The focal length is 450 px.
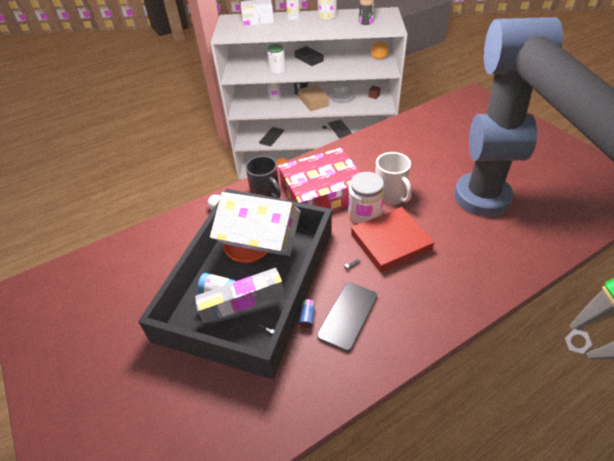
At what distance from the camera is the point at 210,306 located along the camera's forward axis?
0.835 meters

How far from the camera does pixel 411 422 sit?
4.875 feet

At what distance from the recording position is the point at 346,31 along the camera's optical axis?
185.0 centimetres

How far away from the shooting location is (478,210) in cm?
105.6

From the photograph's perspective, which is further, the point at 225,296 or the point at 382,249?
the point at 382,249

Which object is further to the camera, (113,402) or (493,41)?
(493,41)

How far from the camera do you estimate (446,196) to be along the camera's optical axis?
44.21 inches

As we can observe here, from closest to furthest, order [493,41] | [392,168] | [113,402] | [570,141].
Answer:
[113,402]
[493,41]
[392,168]
[570,141]

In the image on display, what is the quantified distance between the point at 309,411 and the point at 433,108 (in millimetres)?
1005

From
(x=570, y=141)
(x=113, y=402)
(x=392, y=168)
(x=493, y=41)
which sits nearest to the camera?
(x=113, y=402)

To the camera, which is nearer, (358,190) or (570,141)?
(358,190)

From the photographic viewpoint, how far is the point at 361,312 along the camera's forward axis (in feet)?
2.932

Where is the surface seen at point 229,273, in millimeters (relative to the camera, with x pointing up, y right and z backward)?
(-95, -169, -981)

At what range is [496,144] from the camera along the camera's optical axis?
0.936 metres

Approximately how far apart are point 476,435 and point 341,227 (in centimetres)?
89.9

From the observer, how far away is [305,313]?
34.51 inches

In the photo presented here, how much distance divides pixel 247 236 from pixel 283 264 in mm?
116

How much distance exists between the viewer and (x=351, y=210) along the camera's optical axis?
104.8 centimetres

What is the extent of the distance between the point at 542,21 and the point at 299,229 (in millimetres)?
638

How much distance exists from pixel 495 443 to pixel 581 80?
1163 mm

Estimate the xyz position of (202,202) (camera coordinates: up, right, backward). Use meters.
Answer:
(0.072, -0.268, -1.147)

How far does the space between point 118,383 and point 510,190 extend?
0.949 m

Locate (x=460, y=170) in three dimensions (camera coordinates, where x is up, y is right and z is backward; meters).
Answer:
(0.160, 0.407, -1.189)
